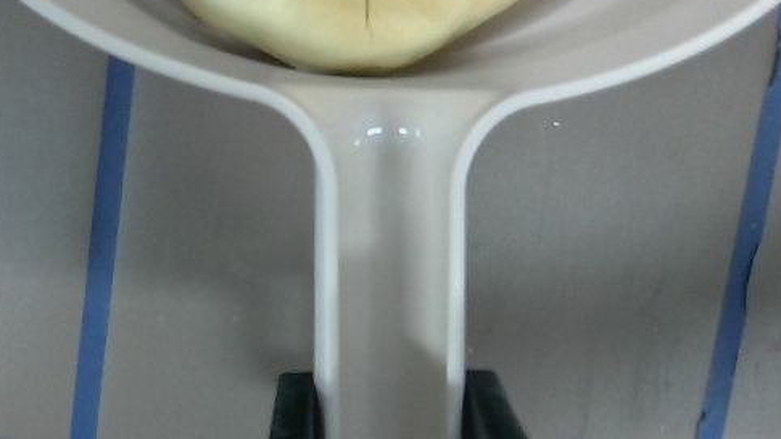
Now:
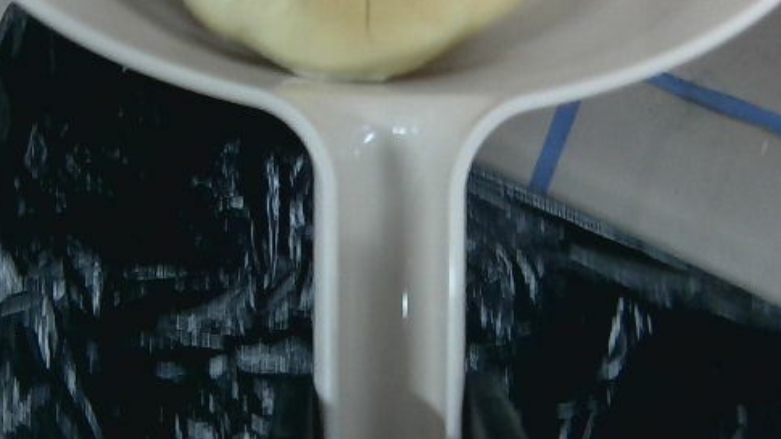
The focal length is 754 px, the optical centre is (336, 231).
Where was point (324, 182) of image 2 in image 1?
moved
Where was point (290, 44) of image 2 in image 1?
moved
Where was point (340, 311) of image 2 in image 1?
moved
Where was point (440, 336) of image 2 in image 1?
moved
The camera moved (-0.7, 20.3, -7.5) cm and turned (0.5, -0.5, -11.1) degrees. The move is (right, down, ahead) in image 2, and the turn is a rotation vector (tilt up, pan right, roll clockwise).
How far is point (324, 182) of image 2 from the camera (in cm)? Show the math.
In image 1: it moved, so can't triangulate
Depth ≈ 15.1 cm
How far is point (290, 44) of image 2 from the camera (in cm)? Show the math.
In image 1: it moved, so can't triangulate
Depth ≈ 17.9 cm
